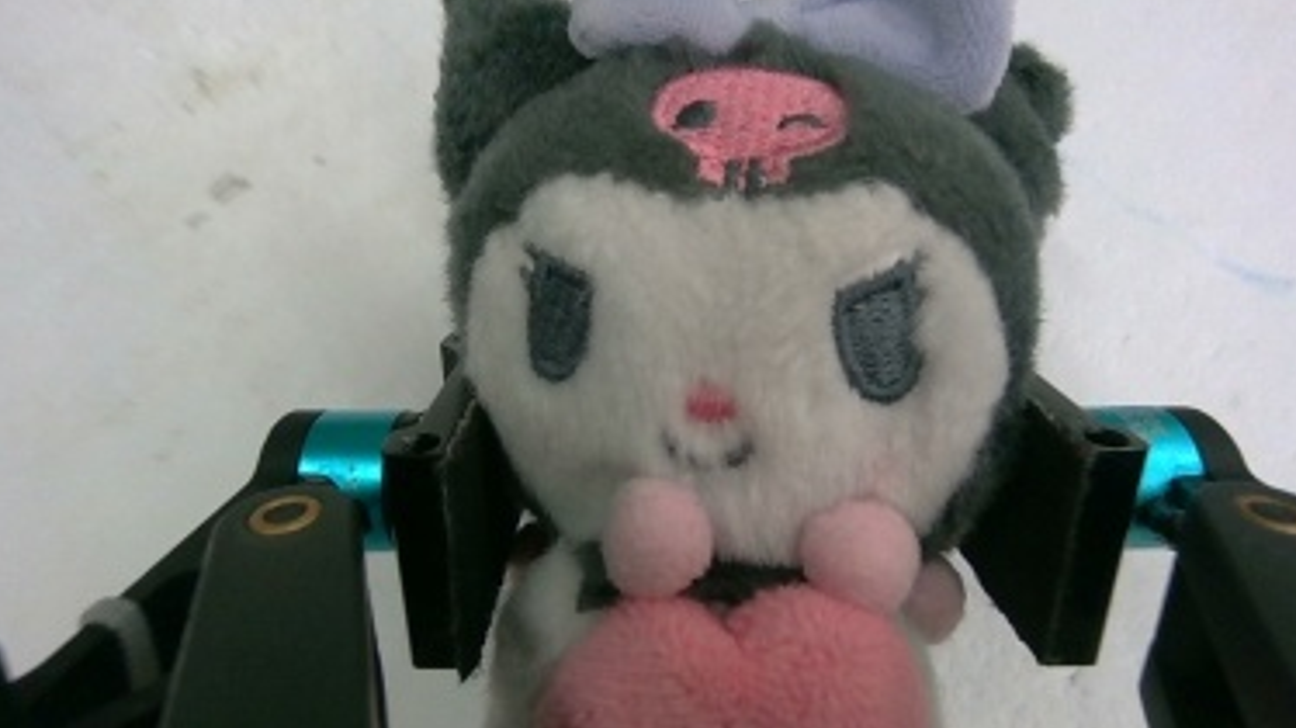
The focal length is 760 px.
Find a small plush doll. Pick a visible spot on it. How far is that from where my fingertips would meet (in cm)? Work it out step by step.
Where the fingertips would meet: pixel (703, 382), depth ≈ 11.2 cm
Small plush doll: pixel (750, 175), depth ≈ 6.5 cm
Ahead = object depth − fingertip depth = 6.5 − 11.2 = -4.7 cm
Right of the fingertips ≈ 0.0 cm
Down from the fingertips ≈ -2.1 cm
Distance = √(ahead² + right² + down²) = √((-4.7)² + 0.0² + (-2.1)²) = 5.1 cm
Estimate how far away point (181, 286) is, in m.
0.159
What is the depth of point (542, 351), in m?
0.068
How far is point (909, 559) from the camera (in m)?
0.063
